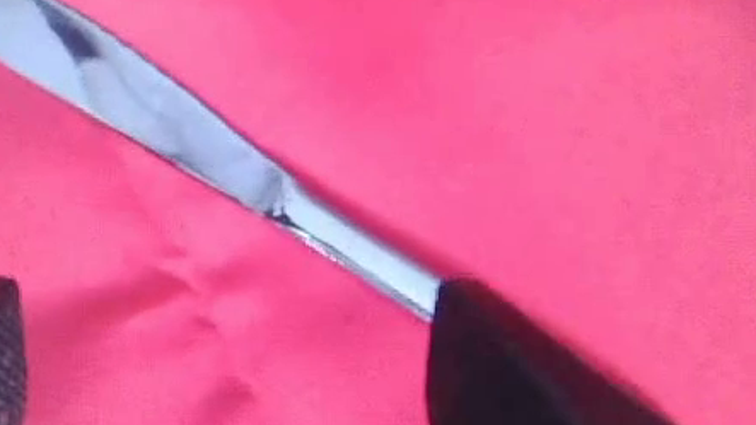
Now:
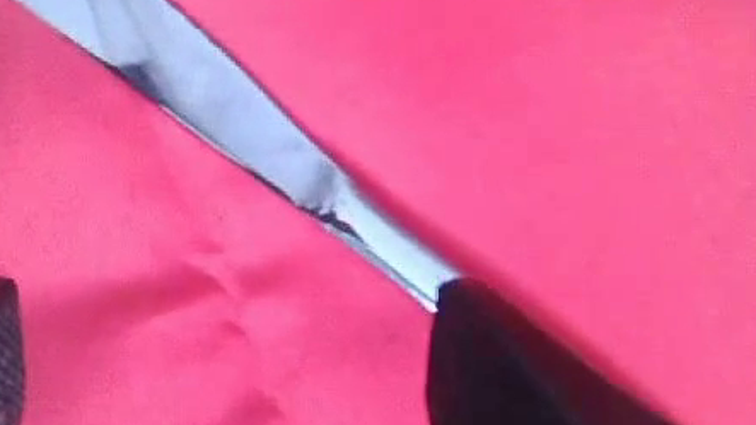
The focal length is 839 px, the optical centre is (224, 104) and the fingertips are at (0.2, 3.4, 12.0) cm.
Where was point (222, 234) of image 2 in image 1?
[185, 239]
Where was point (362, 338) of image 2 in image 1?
[321, 322]
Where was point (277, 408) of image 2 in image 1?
[250, 392]
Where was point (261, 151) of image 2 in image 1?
[214, 163]
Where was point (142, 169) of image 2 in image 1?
[107, 187]
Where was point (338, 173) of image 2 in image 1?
[285, 177]
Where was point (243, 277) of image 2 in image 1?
[208, 277]
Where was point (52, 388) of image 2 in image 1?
[43, 389]
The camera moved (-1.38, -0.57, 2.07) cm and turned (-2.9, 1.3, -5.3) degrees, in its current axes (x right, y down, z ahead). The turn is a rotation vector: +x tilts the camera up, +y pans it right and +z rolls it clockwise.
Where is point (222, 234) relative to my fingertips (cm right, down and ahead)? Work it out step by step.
Match in image 1: (185, 239)
Lens distortion: small
With the camera's turn undone = (185, 239) rotated by (2.9, -1.3, 5.3) degrees = (156, 191)
Parallax in x = 156 − 222 = -66 px
Pixels from centre = 156 − 224 = -68 px
Depth = (focal length × move right − pixels from centre × move ahead) ÷ parallax = (839 × (-1.38) − (-68) × 2.07) ÷ (-66) = (-1157.82 − (-140.76)) ÷ (-66) = -1017.06 ÷ (-66) = 15.4 cm
Right of the camera = (x − centre x) × depth ÷ focal length = (222 − 224) × 15.4 ÷ 839 = 0.0 cm
Down from the camera = (y − centre y) × depth ÷ focal length = (234 − 104) × 15.4 ÷ 839 = 2.4 cm
Offset = (right, down, depth) − fingertips = (0.0, 2.4, 15.4) − (0.2, 3.4, 12.0) = (-0.2, -1.0, 3.4) cm
Between the fingers? no
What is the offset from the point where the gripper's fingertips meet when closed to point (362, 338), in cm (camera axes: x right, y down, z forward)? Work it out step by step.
Match in image 1: (321, 322)
Lens distortion: small
With the camera's turn undone = (321, 322) rotated by (2.9, -1.3, 5.3) degrees = (282, 284)
Parallax in x = 282 − 362 = -80 px
Pixels from centre = 282 − 224 = 58 px
Depth = (focal length × move right − pixels from centre × move ahead) ÷ parallax = (839 × (-1.38) − 58 × 2.07) ÷ (-80) = (-1157.82 − 120.06) ÷ (-80) = -1277.88 ÷ (-80) = 16.0 cm
Right of the camera = (x − centre x) × depth ÷ focal length = (362 − 224) × 16.0 ÷ 839 = 2.6 cm
Down from the camera = (y − centre y) × depth ÷ focal length = (338 − 104) × 16.0 ÷ 839 = 4.5 cm
Offset = (right, down, depth) − fingertips = (2.6, 4.5, 16.0) − (0.2, 3.4, 12.0) = (2.4, 1.1, 4.0) cm
Between the fingers? no
